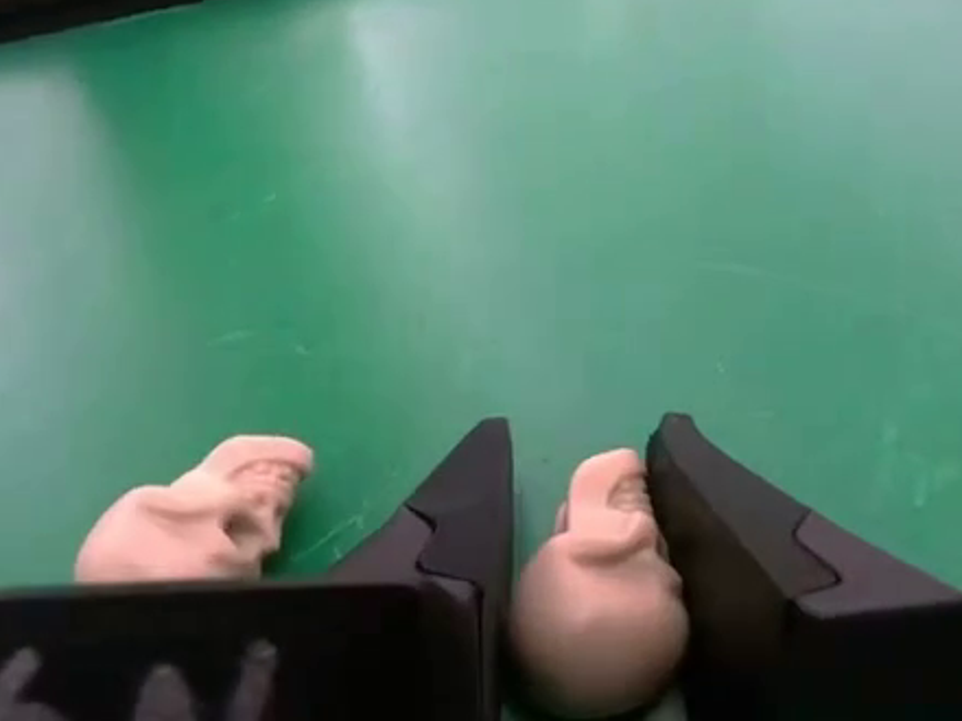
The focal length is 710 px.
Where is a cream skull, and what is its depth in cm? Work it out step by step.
Pixel: (600, 623)
Endpoints: (509, 616), (667, 565)
Span in the image = √((667 - 509)² + (616 - 565)²) = 166 px
Physical span ≈ 1.9 cm
Depth = focal length · physical span / span in the image = 710 · 1.9 / 166 = 8.1 cm
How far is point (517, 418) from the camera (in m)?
0.119
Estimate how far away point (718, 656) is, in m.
0.081
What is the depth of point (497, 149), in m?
0.171
